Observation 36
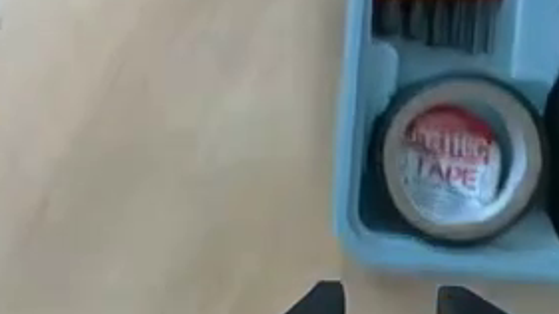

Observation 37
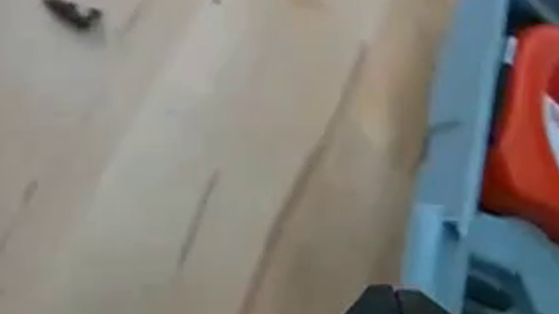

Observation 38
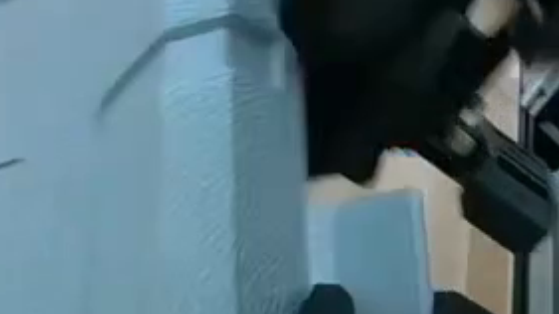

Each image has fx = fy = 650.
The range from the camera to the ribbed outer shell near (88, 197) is 12 centimetres.
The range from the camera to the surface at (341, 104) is 15 centimetres.
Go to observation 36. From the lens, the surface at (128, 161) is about 17 centimetres away.
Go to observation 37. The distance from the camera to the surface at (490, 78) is 17 centimetres.
